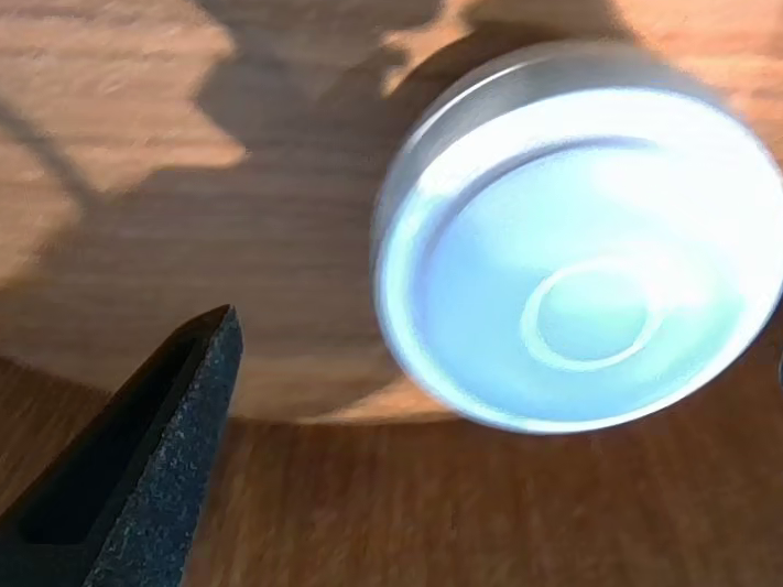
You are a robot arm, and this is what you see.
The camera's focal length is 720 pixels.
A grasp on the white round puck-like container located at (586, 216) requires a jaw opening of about 2.9 inches.
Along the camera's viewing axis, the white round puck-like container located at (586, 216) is 4.8 inches out.
